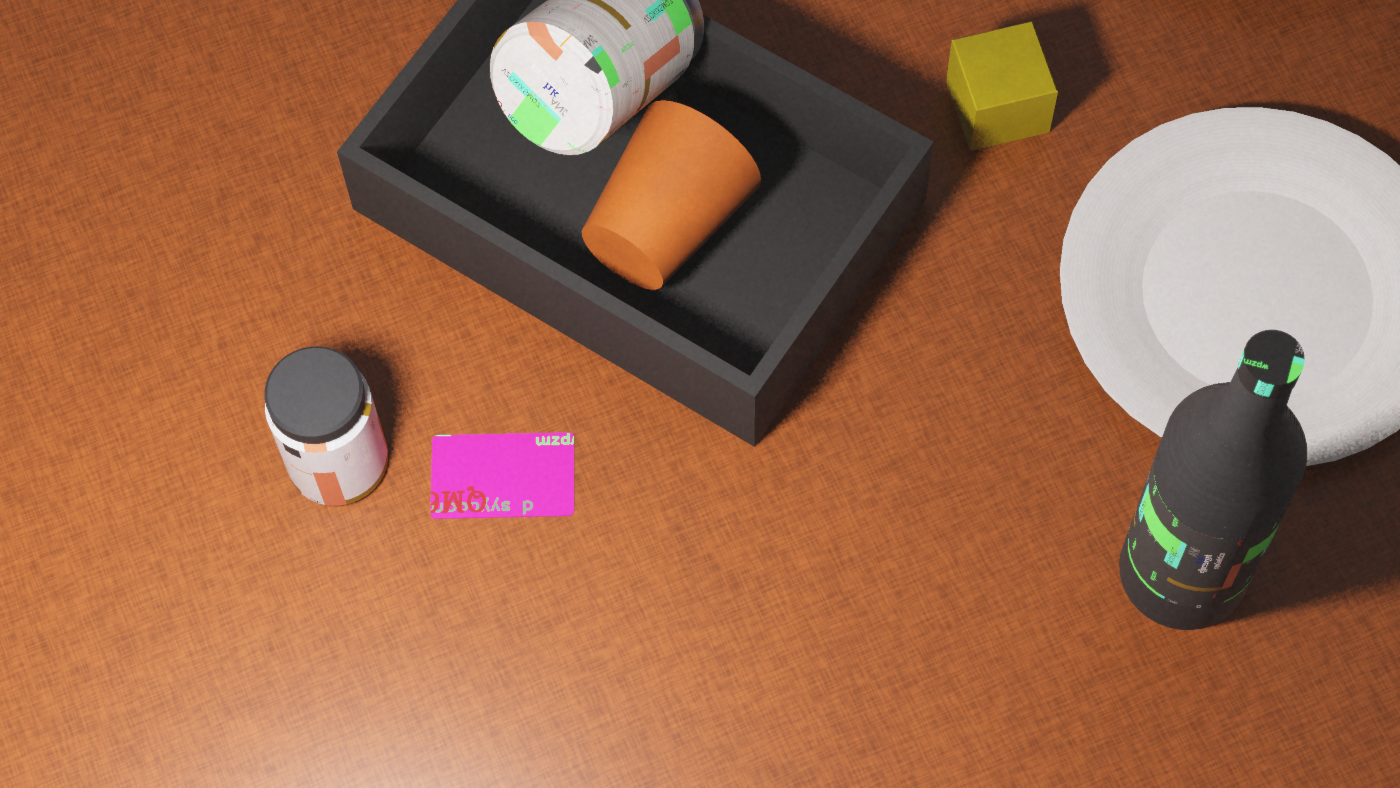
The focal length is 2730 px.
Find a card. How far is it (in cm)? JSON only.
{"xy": [502, 475], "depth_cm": 164.6}
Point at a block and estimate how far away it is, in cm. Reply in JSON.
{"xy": [1001, 85], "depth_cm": 169.0}
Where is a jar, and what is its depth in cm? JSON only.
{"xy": [325, 425], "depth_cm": 154.4}
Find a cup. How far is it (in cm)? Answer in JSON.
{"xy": [668, 194], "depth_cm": 163.4}
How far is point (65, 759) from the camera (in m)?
1.579
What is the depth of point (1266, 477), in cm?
141.5
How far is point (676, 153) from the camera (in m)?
1.640
